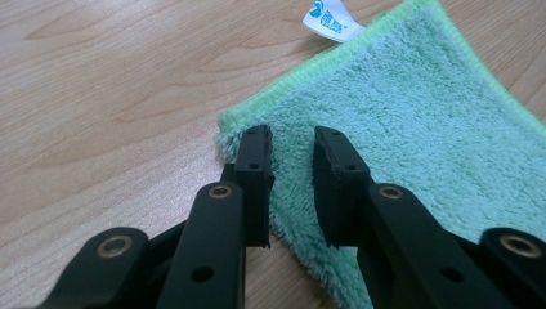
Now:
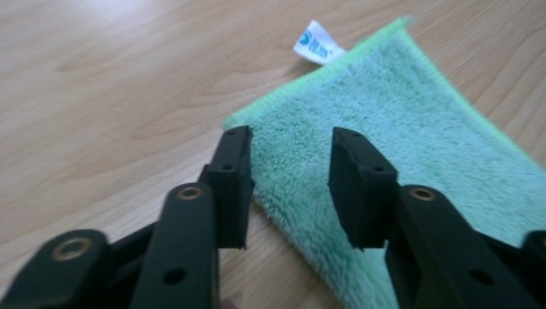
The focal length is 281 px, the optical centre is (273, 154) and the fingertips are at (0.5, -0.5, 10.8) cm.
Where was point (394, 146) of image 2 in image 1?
[420, 141]
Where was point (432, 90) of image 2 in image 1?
[463, 74]
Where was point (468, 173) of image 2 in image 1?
[505, 171]
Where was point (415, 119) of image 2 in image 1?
[443, 108]
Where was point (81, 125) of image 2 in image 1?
[54, 104]
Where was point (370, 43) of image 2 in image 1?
[394, 15]
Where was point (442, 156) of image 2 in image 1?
[475, 152]
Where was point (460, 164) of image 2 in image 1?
[496, 161]
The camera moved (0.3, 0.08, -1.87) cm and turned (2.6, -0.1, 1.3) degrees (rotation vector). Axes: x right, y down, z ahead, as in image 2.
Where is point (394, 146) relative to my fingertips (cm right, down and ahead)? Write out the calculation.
In image 1: (420, 141)
Lens distortion: small
Without the rotation = (420, 141) rotated by (-2.6, 0.1, -1.3) degrees = (420, 150)
Parallax in x = 420 - 394 = 26 px
Pixels from centre = 420 - 273 = 147 px
Depth = (focal length · move right - pixels from centre · move ahead) / parallax = (281 · 0.3 - 147 · (-1.87)) / 26 = (84.3 - (-274.89)) / 26 = 359.19 / 26 = 13.8 cm
Right of the camera = (x - centre x) · depth / focal length = (394 - 273) · 13.8 / 281 = 5.9 cm
Down from the camera = (y - centre y) · depth / focal length = (146 - 154) · 13.8 / 281 = -0.4 cm
Offset = (right, down, depth) - fingertips = (5.9, -0.4, 13.8) - (0.5, -0.5, 10.8) = (5.4, 0.1, 3.0) cm
Between the fingers? no
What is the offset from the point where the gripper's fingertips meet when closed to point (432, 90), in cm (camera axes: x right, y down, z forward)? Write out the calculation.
In image 1: (463, 74)
Lens distortion: small
Without the rotation = (463, 74) rotated by (-2.6, 0.1, -1.3) degrees = (460, 83)
Parallax in x = 460 - 432 = 28 px
Pixels from centre = 460 - 273 = 187 px
Depth = (focal length · move right - pixels from centre · move ahead) / parallax = (281 · 0.3 - 187 · (-1.87)) / 28 = (84.3 - (-349.69)) / 28 = 433.99 / 28 = 15.5 cm
Right of the camera = (x - centre x) · depth / focal length = (432 - 273) · 15.5 / 281 = 8.8 cm
Down from the camera = (y - centre y) · depth / focal length = (90 - 154) · 15.5 / 281 = -3.5 cm
Offset = (right, down, depth) - fingertips = (8.8, -3.5, 15.5) - (0.5, -0.5, 10.8) = (8.3, -3.0, 4.7) cm
Between the fingers? no
